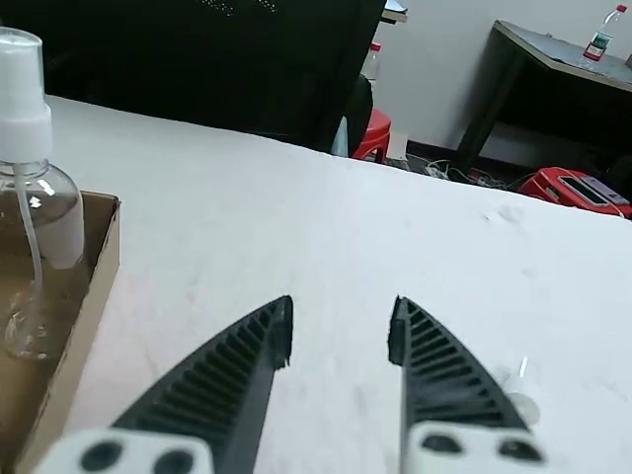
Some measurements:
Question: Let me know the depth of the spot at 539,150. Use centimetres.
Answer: ~225.7cm

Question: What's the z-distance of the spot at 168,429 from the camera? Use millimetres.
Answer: ~82mm

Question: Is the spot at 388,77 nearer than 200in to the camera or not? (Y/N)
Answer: Y

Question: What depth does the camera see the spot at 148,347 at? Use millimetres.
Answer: ~246mm

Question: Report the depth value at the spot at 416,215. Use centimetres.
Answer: ~43.3cm

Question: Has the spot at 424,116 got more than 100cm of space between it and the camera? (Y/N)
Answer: Y

